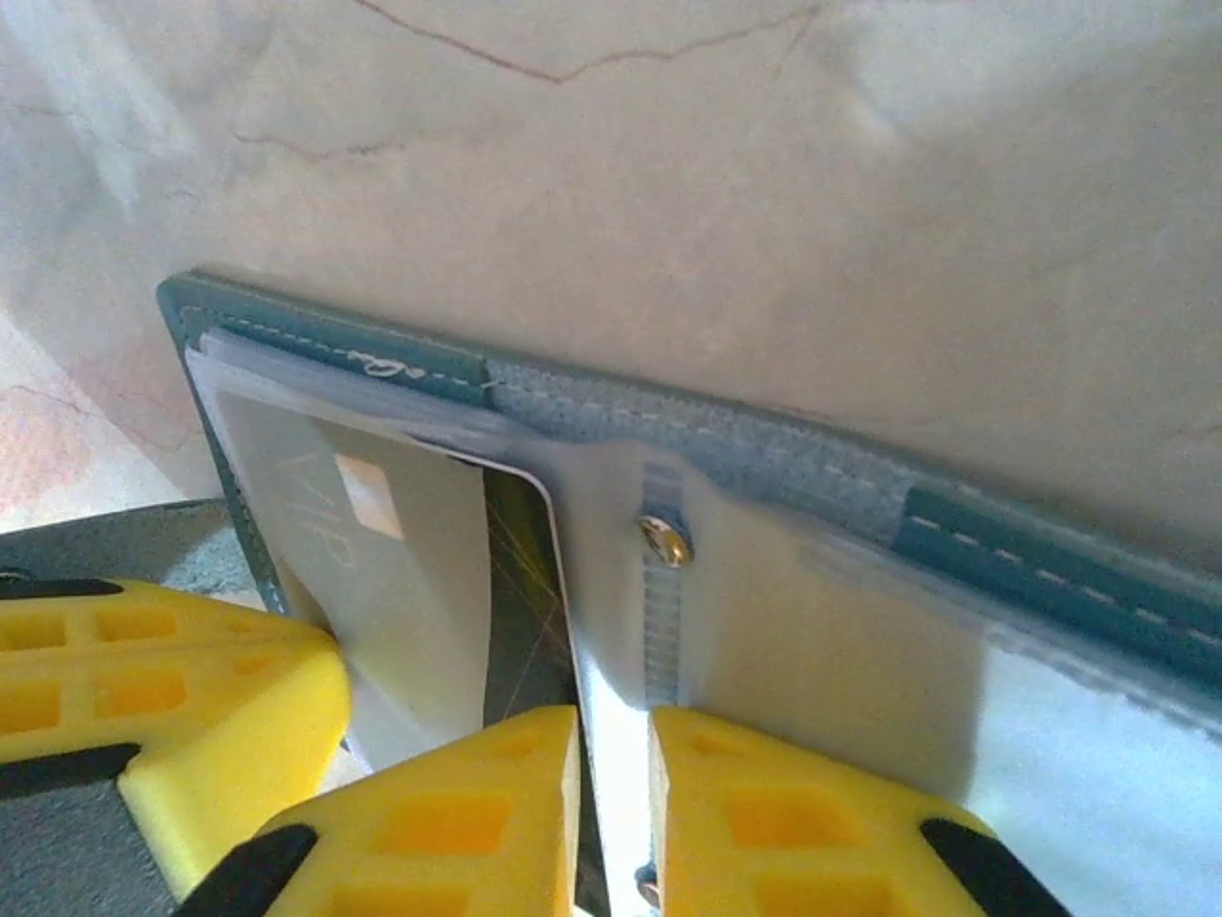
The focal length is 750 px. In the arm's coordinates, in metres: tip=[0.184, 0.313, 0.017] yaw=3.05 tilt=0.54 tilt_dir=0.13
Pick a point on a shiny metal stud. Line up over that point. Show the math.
Shiny metal stud: at (663, 543)
Going straight down, the gripper lands at: (624, 729)
Error right in the picture ~ 0.005 m
Error up in the picture ~ 0.032 m
Picture right, in the arm's axes = (cos(yaw), sin(yaw)) = (cos(3.05), sin(3.05)) = (-0.996, 0.091)
Picture up, in the arm's axes = (-sin(yaw), cos(yaw)) = (-0.091, -0.996)
Move = error right * picture right + error up * picture up = 0.005 * (-0.996, 0.091) + 0.032 * (-0.091, -0.996) = (-0.008, -0.031) m
Target = tip + move = (0.184, 0.313) + (-0.008, -0.031) = (0.176, 0.282) m
Length of the move = sqrt((-0.008)**2 + (-0.031)**2) = 0.032 m
Lined up before moving (within 0.02 m)? 0.032 >= 0.02, so no
